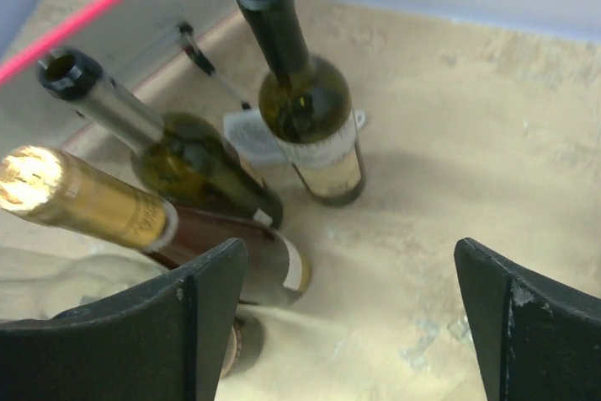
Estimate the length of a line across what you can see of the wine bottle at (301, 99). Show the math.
Real size ≈ 6.9 cm
Edge pixels: (259, 109), (348, 90)
Apparent size = √((348 - 259)² + (109 - 90)²) = 91 px
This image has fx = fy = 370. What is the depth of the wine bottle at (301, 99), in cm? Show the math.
Depth = focal length · real size / apparent size = 370 · 6.9 / 91 = 28.1 cm
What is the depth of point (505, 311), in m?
0.10
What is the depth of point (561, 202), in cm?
42.8
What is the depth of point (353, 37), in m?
0.53
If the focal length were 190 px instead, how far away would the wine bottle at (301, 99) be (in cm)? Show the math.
Depth = focal length · real size / apparent size = 190 · 6.9 / 91 = 14.4 cm
